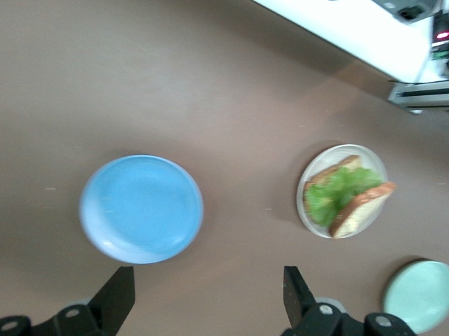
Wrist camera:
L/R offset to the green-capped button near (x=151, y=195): no green-capped button visible
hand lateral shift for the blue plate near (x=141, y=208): 0.142 metres left
